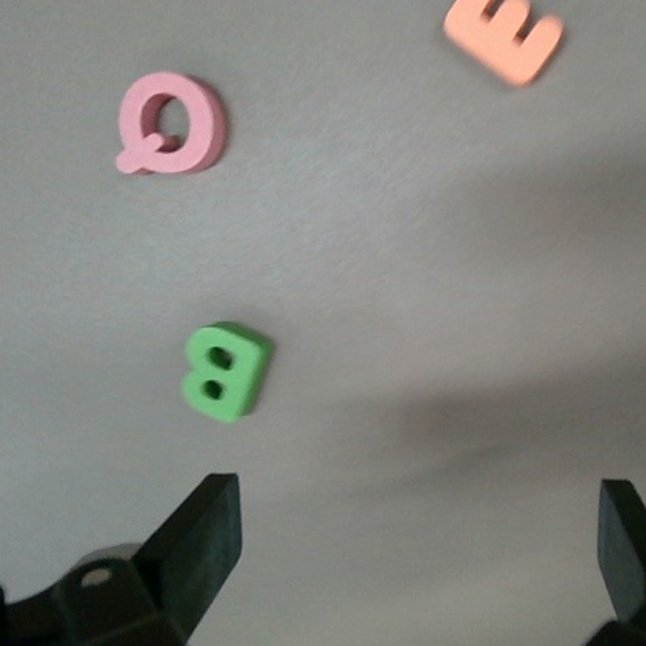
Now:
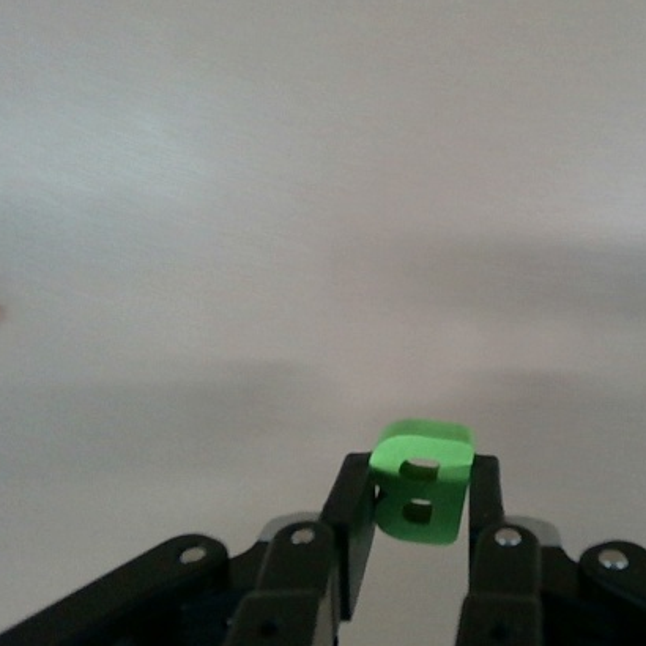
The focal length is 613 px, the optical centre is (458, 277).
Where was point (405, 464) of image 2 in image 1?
moved
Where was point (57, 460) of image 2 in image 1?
[635, 200]
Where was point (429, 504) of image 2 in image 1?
moved
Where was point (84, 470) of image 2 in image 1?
out of view
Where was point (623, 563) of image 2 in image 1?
on the gripper
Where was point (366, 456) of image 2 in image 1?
on the gripper
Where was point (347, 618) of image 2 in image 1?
on the gripper
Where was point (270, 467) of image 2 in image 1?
out of view
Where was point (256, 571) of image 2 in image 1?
on the gripper
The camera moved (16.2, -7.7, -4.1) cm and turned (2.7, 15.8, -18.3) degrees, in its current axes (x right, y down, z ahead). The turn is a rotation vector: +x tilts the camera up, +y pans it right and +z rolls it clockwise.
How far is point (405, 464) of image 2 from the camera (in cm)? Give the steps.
Match in image 1: it moved, so can't triangulate
Depth by eye ≈ 14.6 cm
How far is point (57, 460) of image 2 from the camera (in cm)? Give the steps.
Match in image 1: (635, 200)
Lens distortion: small
Without the rotation = (635, 200) rotated by (-2.7, -15.8, 18.3) degrees = (474, 262)
Parallax in x = 474 − 57 = 417 px
Pixels from centre = 474 − 458 = 16 px
Depth = (focal length × move right − pixels from centre × move ahead) ÷ parallax = (613 × 16.2 − 16 × (-4.1)) ÷ 417 = (9930.6 − (-65.6)) ÷ 417 = 9996.2 ÷ 417 = 24.0 cm
